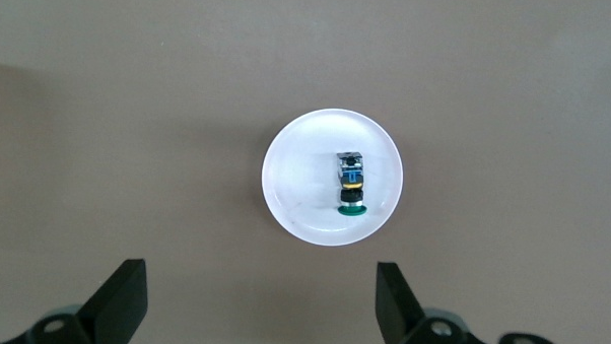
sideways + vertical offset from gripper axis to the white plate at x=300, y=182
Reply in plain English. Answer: It's 0.028 metres right and 0.055 metres down.
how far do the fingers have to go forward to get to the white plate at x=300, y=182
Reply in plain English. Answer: Approx. 0.365 metres.
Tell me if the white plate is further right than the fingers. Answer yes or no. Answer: Yes
